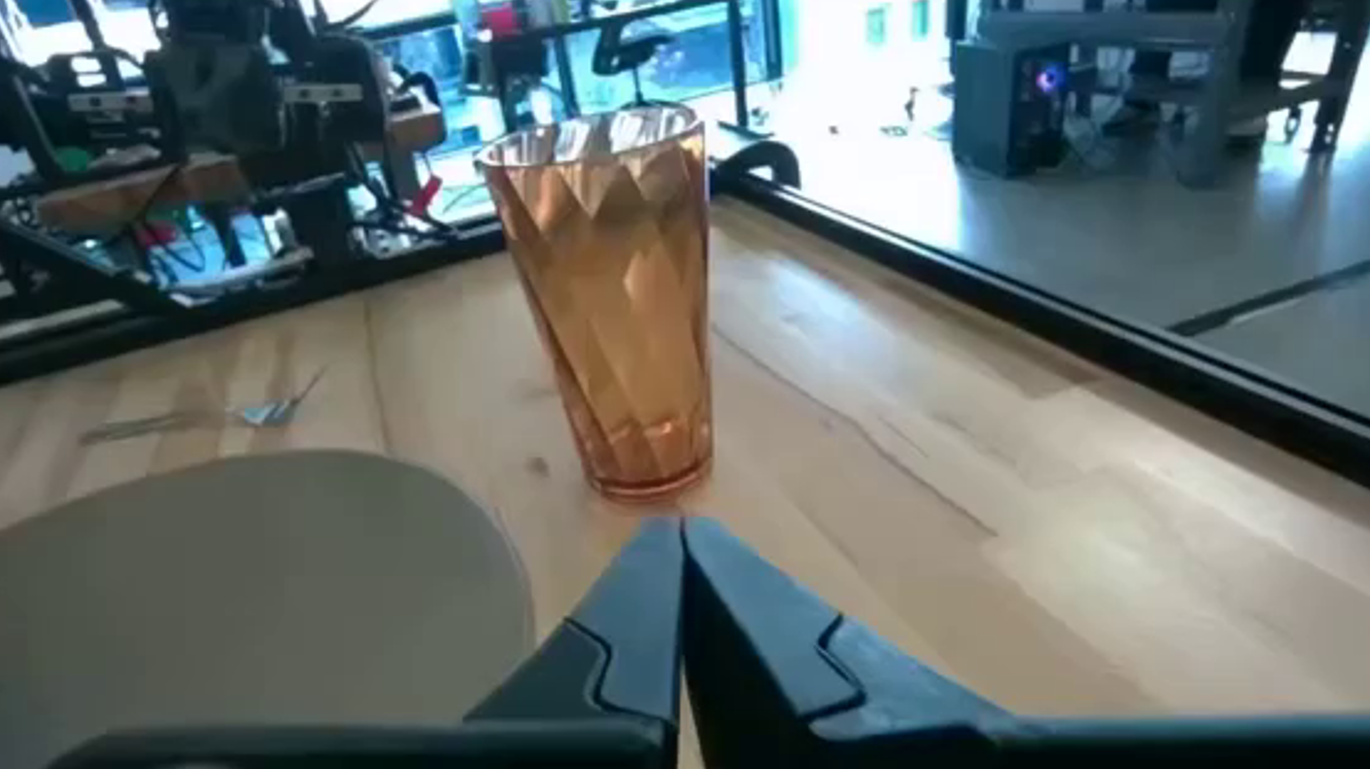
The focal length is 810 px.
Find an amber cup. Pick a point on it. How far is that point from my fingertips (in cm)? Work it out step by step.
Where the fingertips would meet: pixel (695, 561), depth ≈ 10.9 cm
Amber cup: pixel (597, 179), depth ≈ 29.2 cm
Forward = object depth - fingertip depth = 29.2 - 10.9 = 18.3 cm
Right of the fingertips ≈ -1.8 cm
Down from the fingertips ≈ -10.7 cm
Straight-line distance = √(forward² + right² + down²) = √(18.3² + (-1.8)² + (-10.7)²) = 21.3 cm
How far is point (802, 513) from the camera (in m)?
0.342
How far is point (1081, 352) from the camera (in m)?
0.414
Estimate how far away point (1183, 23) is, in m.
2.784
